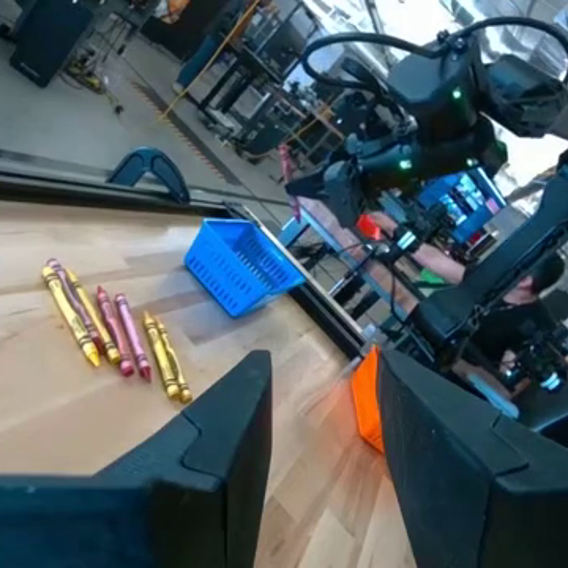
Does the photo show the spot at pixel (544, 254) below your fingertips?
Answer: no
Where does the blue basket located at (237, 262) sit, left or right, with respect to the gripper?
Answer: left
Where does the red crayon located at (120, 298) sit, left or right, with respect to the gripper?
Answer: left
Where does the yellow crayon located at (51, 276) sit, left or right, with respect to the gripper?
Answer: left
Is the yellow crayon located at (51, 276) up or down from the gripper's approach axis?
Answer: down
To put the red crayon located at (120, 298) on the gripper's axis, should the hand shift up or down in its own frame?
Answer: down
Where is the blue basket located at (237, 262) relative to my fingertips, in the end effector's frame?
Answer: 2.4 inches left, 4.1 inches down and 16.8 inches forward
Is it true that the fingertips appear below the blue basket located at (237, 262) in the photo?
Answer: yes
